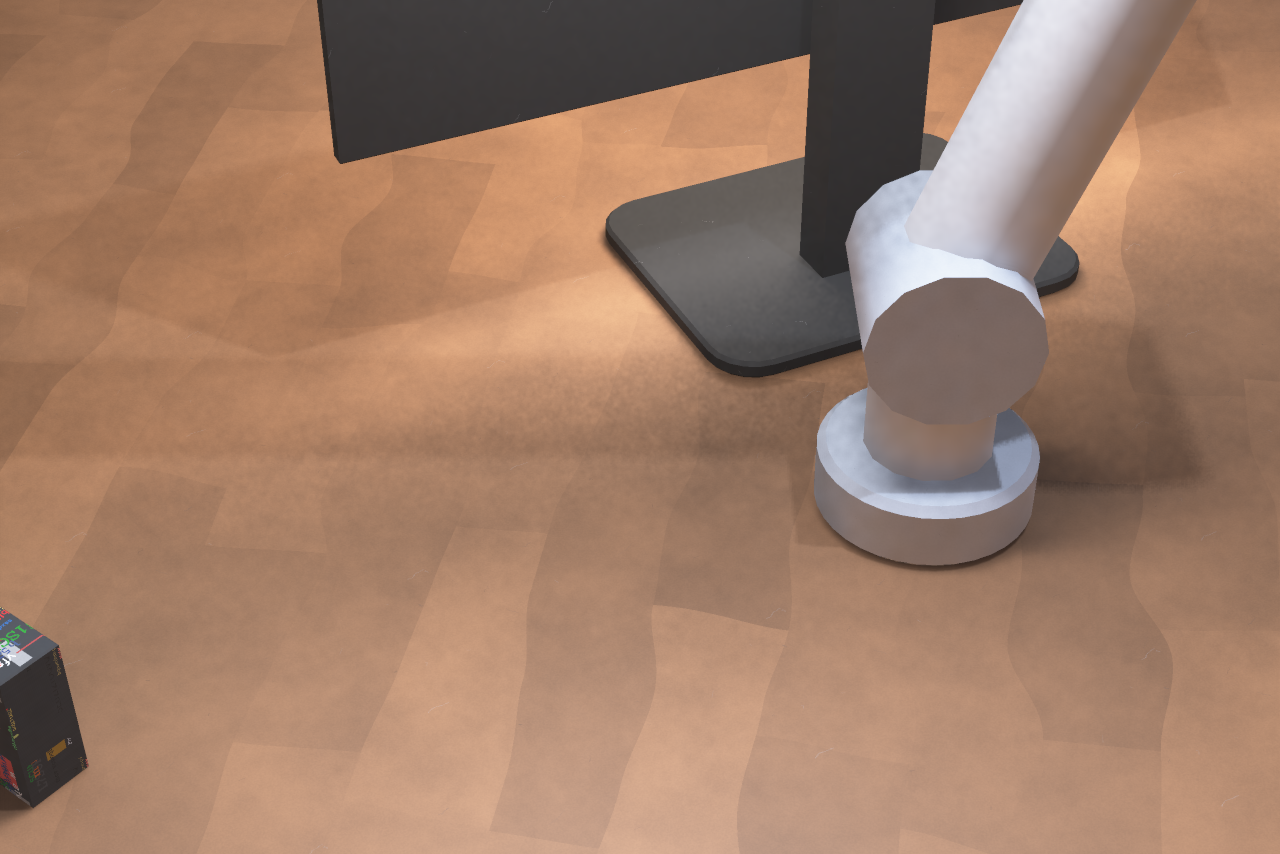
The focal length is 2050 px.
Please report the distance between the lens and the monitor at x=704, y=236. (Unit: cm) Answer in a sentence. The monitor at x=704, y=236 is at a depth of 111.3 cm.
Depth of the point at x=949, y=286 from the viewer? (Unit: cm) Answer in a sentence. The z-distance from the camera to the point at x=949, y=286 is 83.0 cm.
How much farther than the point at x=919, y=348 is the point at x=165, y=26 from the camera? (Unit: cm) Answer in a sentence. The extra depth of the point at x=165, y=26 over the point at x=919, y=348 is 48.2 cm.
quick check: the point at x=955, y=690 or the point at x=814, y=321 closer to cam? Answer in a sentence. Weighing the point at x=955, y=690 against the point at x=814, y=321 for camera distance, the nearer is the point at x=955, y=690.
Taking 200 cm as the threshold, is the point at x=368, y=223 beyond it from the camera? nope
